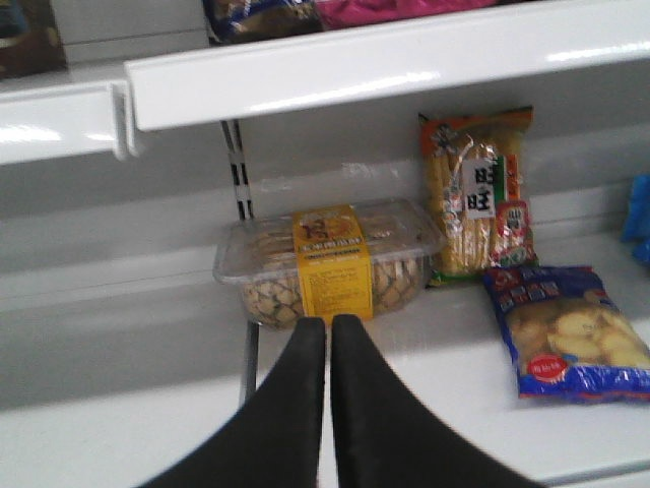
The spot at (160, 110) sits 22.7 centimeters from the camera.
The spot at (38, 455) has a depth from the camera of 42.5 centimeters.
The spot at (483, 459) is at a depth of 6.3 centimeters.
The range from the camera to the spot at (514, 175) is 58.5 centimeters.
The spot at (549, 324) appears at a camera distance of 46.8 centimeters.
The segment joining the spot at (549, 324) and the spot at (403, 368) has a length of 14.4 centimeters.
